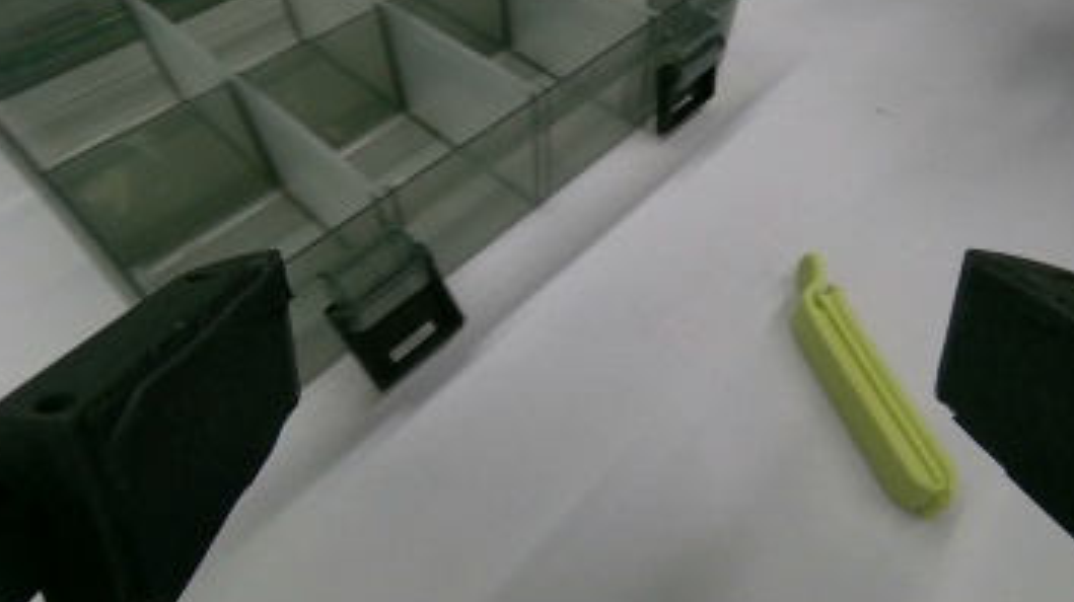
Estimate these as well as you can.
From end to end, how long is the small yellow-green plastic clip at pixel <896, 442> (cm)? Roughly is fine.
Around 6 centimeters.
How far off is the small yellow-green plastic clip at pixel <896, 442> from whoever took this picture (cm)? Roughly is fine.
Around 14 centimeters.
